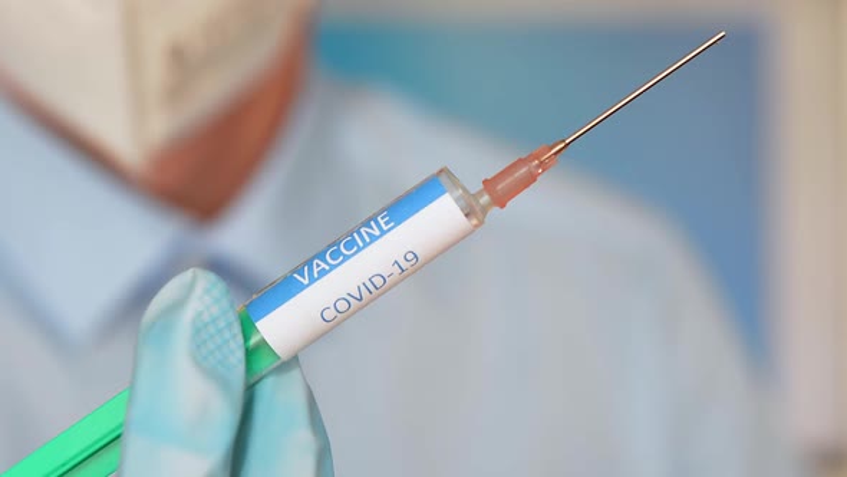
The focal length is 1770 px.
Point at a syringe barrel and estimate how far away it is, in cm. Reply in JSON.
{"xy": [358, 269], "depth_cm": 34.5}
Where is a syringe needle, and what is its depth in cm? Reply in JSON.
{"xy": [550, 153], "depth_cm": 36.3}
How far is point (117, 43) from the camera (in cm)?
48.8
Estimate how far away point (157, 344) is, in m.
0.347
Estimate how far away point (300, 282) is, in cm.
34.5
